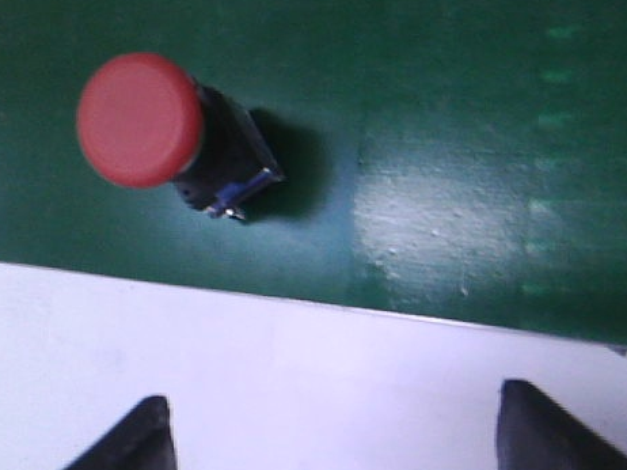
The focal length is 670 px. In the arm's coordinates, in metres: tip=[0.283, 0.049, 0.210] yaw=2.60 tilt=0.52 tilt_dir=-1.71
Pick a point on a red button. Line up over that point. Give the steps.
Red button: pixel (140, 116)
Spot straight below the gripper: (437, 373)
Error right in the picture ≈ -0.072 m
Error up in the picture ≈ 0.083 m
Picture right, in the arm's axes = (cos(yaw), sin(yaw)) = (cos(2.60), sin(2.60)) = (-0.857, 0.516)
Picture up, in the arm's axes = (-sin(yaw), cos(yaw)) = (-0.516, -0.857)
Move = error right * picture right + error up * picture up = -0.072 * (-0.857, 0.516) + 0.083 * (-0.516, -0.857) = (0.019, -0.108) m
New position = tip + move = (0.283, 0.049) + (0.019, -0.108) = (0.302, -0.059) m
Distance to move = sqrt(0.019^2 + (-0.108)^2) = 0.110 m
Lined up already (within 0.02 m)? 0.110 >= 0.02, so no
